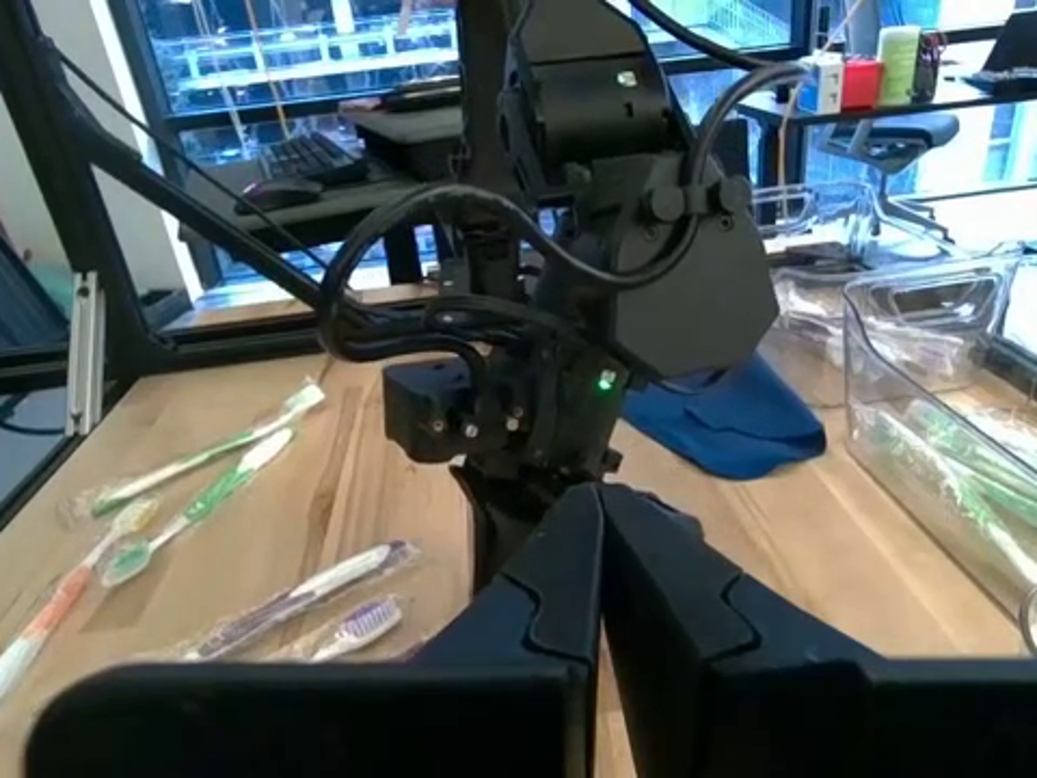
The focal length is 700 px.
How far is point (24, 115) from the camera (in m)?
0.562
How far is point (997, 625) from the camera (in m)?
0.325
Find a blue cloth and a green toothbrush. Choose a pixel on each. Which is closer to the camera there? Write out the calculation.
Blue cloth: at (739, 428), depth ≈ 49.0 cm
Green toothbrush: at (135, 552), depth ≈ 42.5 cm
Comparison: 42.5 < 49.0
Closer: green toothbrush
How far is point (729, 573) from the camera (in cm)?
7.3
